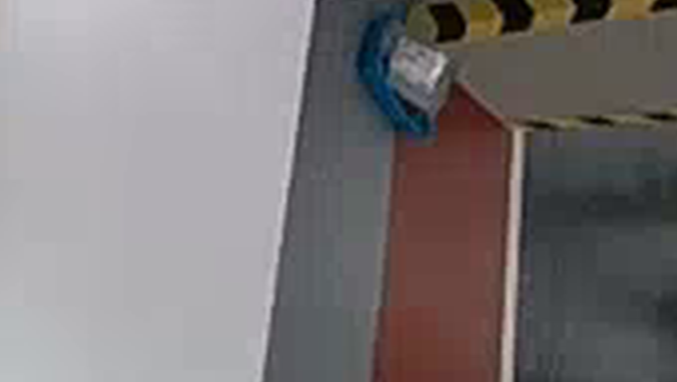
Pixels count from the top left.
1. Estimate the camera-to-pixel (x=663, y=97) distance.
279 cm
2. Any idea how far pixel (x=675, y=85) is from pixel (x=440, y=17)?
72 cm
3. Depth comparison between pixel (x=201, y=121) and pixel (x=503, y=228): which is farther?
pixel (x=503, y=228)
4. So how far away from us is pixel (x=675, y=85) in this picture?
270 cm
